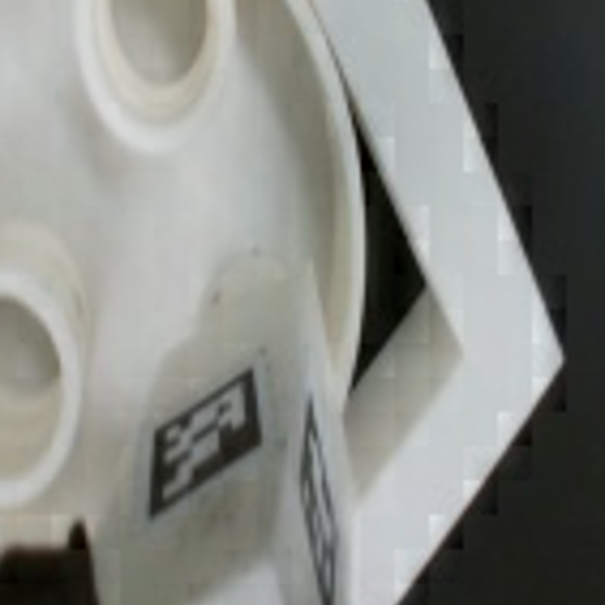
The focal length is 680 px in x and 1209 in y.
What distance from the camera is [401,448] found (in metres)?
0.170

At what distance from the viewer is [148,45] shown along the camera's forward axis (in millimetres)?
161

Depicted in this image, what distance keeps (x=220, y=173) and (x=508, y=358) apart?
7.7 centimetres

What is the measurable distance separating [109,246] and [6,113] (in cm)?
2.9

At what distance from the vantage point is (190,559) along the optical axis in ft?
0.344

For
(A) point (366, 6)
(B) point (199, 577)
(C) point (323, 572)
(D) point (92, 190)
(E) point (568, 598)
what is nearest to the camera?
(B) point (199, 577)

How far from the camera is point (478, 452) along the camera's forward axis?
17.3 cm

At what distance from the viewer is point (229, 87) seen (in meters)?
0.165

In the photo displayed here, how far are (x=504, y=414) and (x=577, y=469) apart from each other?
2.24 inches

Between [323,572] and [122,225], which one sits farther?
[122,225]

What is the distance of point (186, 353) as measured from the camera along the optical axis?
0.490 feet

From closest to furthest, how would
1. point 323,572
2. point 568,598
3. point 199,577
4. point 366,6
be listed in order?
point 199,577 < point 323,572 < point 366,6 < point 568,598

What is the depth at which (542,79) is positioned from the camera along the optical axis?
0.186 meters

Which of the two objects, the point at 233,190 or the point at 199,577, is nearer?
the point at 199,577

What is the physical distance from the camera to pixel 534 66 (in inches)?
7.29

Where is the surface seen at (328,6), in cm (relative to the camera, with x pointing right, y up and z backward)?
(0.6, 3.6, -14.4)

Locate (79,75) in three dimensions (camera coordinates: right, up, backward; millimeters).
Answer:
(-52, 30, -160)

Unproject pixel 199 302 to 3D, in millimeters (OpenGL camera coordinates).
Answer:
(-26, 0, -176)

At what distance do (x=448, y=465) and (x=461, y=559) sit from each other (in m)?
0.049

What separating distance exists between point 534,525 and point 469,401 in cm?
6.2

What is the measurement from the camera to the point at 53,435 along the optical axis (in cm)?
15.7

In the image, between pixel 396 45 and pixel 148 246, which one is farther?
pixel 148 246

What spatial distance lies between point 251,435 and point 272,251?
2.32 inches
